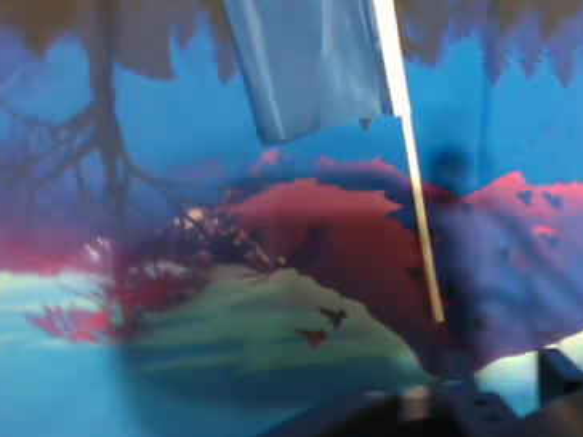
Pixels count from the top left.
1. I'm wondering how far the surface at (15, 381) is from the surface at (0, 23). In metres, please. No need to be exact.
about 0.22 m
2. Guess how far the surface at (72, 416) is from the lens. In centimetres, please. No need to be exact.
about 49 cm
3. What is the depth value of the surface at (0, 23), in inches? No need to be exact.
about 17 in
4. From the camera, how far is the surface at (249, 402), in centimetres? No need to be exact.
about 49 cm
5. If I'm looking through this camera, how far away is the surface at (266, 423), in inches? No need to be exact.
about 20 in
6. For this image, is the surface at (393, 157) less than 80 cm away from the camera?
yes
